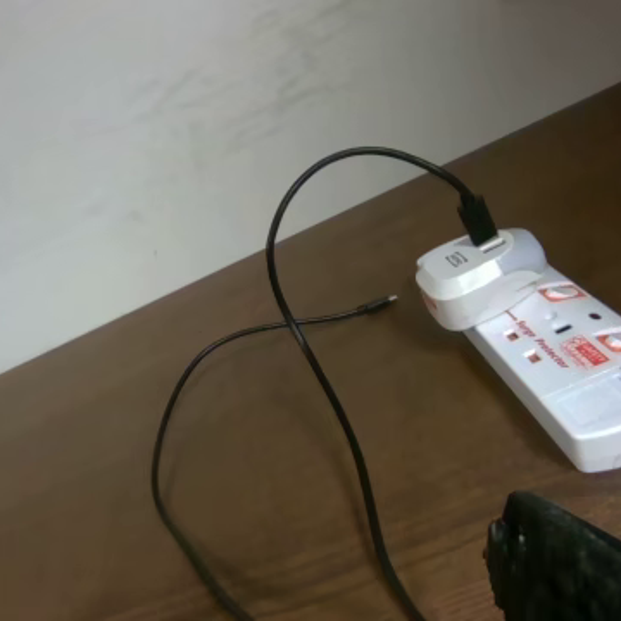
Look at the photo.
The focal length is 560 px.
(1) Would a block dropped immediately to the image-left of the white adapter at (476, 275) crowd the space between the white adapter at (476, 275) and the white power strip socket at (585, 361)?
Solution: no
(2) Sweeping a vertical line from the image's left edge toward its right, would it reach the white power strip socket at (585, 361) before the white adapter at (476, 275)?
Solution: no
